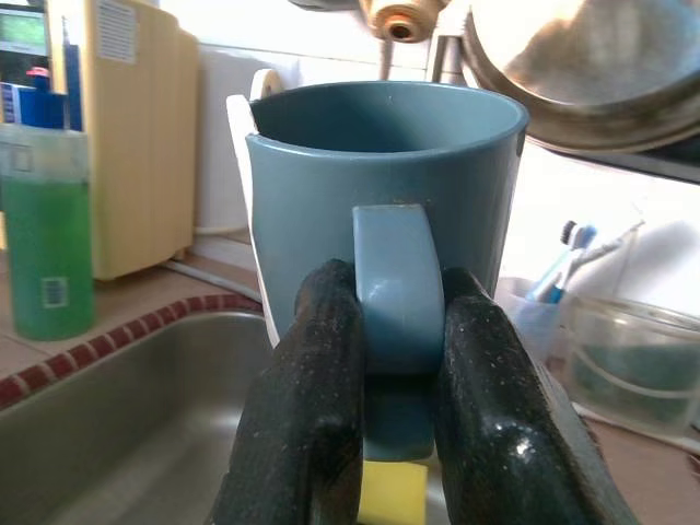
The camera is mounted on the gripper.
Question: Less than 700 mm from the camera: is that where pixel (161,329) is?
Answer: Yes.

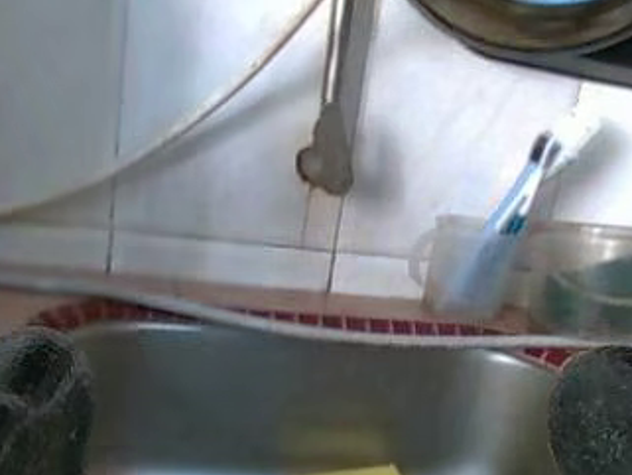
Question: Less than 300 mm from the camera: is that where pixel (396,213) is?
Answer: No.

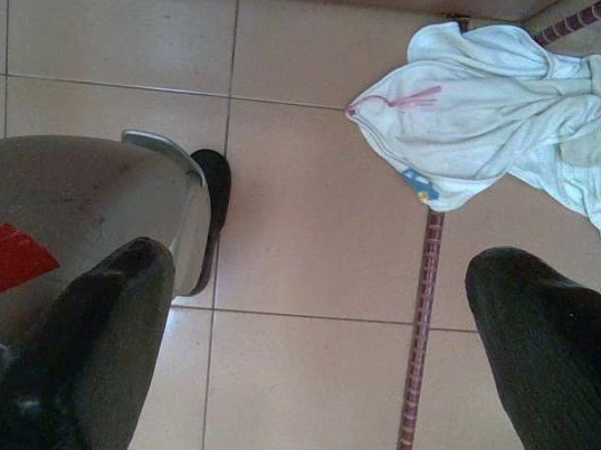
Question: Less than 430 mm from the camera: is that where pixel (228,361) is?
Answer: No.

